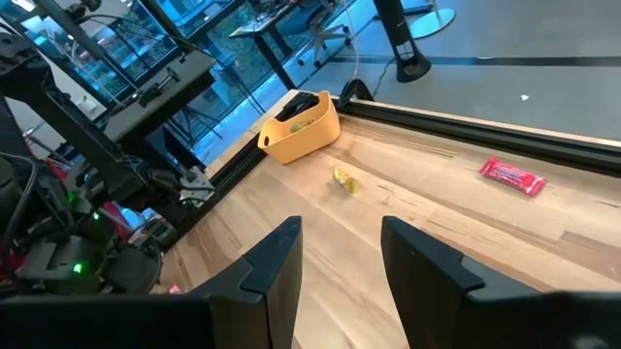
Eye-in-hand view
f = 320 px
The lateral correction needed for the red candy at [497, 170] is to the right.
